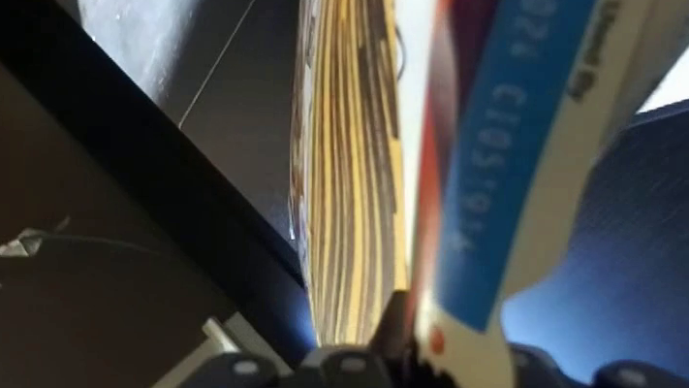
- point (3, 385) vs point (161, 195) farther: point (161, 195)
- dist point (3, 385) to point (290, 84): 70 cm
- straight-line distance point (210, 14) to point (161, 195): 64 cm
- nearer the camera, point (212, 111) or point (25, 381): point (212, 111)
- distant one of point (4, 204), point (290, 84): point (4, 204)
- dist point (212, 111) to point (25, 381): 59 cm
